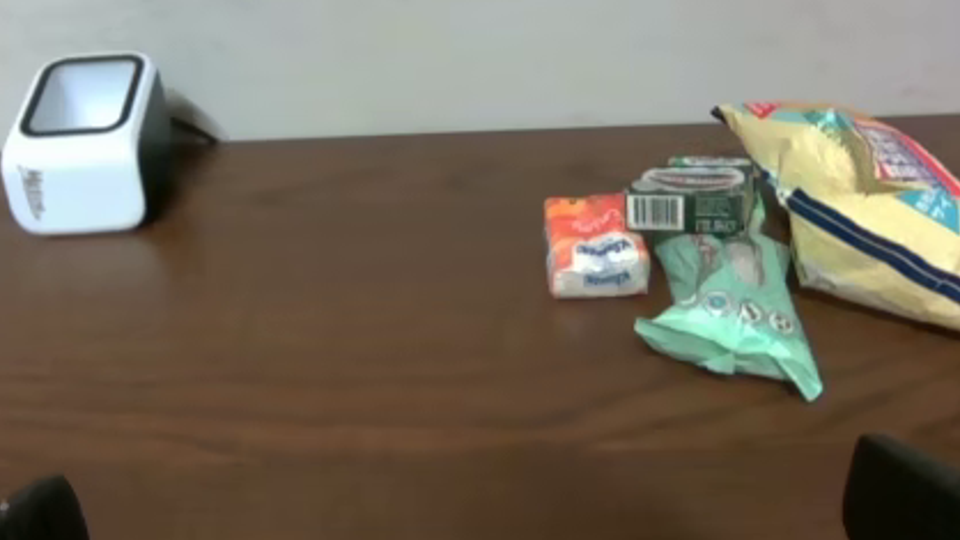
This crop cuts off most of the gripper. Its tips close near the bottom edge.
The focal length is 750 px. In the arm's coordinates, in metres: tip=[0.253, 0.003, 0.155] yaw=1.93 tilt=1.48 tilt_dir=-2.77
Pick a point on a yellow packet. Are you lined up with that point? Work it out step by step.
Yellow packet: pixel (901, 247)
Where the gripper would land if lowered straight down: below the picture
Gap right in the picture ~ 0.209 m
Gap up in the picture ~ 0.240 m
Picture right, in the arm's axes = (cos(yaw), sin(yaw)) = (cos(1.93), sin(1.93)) = (-0.352, 0.936)
Picture up, in the arm's axes = (-sin(yaw), cos(yaw)) = (-0.936, -0.352)
Move = gap right * picture right + gap up * picture up = 0.209 * (-0.352, 0.936) + 0.240 * (-0.936, -0.352) = (-0.298, 0.111) m
New position = tip + move = (0.253, 0.003) + (-0.298, 0.111) = (-0.045, 0.114) m
Length of the move = sqrt((-0.298)**2 + 0.111**2) = 0.318 m
Lined up (within 0.02 m)? 0.318 >= 0.02, so no
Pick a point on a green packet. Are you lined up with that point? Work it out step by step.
Green packet: pixel (729, 327)
Where the gripper would land if lowered straight down: below the picture
Gap right in the picture ~ 0.124 m
Gap up in the picture ~ 0.213 m
Picture right, in the arm's axes = (cos(yaw), sin(yaw)) = (cos(1.93), sin(1.93)) = (-0.352, 0.936)
Picture up, in the arm's axes = (-sin(yaw), cos(yaw)) = (-0.936, -0.352)
Move = gap right * picture right + gap up * picture up = 0.124 * (-0.352, 0.936) + 0.213 * (-0.936, -0.352) = (-0.243, 0.041) m
New position = tip + move = (0.253, 0.003) + (-0.243, 0.041) = (0.010, 0.044) m
Length of the move = sqrt((-0.243)**2 + 0.041**2) = 0.246 m
Lined up (within 0.02 m)? 0.246 >= 0.02, so no
